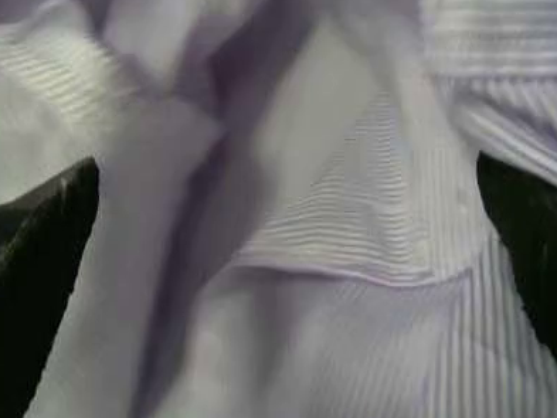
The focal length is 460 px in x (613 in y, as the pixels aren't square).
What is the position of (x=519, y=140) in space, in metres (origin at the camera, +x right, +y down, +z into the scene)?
(0.057, -0.012, 0.113)

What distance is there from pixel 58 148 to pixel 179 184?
0.153 feet

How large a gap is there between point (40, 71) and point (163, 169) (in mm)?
48

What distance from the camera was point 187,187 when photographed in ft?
0.598

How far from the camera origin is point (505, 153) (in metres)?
0.114

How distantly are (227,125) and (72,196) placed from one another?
0.317ft

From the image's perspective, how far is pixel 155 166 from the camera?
0.538ft

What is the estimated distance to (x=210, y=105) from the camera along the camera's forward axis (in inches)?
7.39

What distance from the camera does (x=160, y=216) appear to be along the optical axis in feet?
0.563

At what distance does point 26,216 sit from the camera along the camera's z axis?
3.42 inches

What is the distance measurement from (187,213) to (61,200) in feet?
0.290

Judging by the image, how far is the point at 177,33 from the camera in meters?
0.163

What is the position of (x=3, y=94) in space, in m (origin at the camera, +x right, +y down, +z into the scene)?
(-0.089, -0.028, 0.141)

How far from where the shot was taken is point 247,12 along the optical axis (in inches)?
6.97

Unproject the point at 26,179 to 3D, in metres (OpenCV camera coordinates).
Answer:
(-0.083, -0.007, 0.145)

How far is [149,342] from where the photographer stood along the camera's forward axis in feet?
0.570
